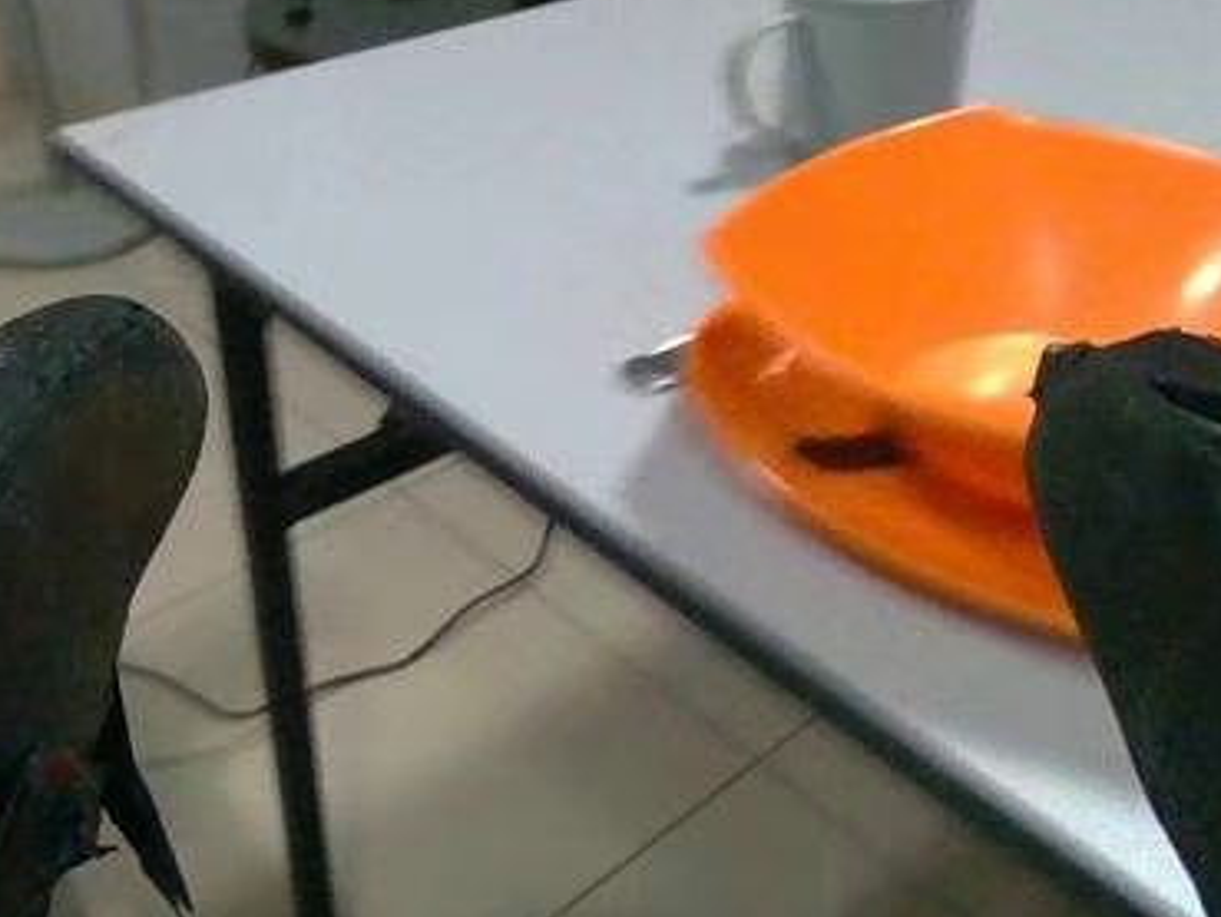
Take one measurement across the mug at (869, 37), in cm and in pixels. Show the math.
Real span ≈ 11.4 cm
Edge pixels: (726, 84), (971, 4)
Apparent span = √((971 − 726)² + (84 − 4)²) = 258 px
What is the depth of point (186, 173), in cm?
62.8
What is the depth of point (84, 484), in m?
0.08
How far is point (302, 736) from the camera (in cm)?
78.9
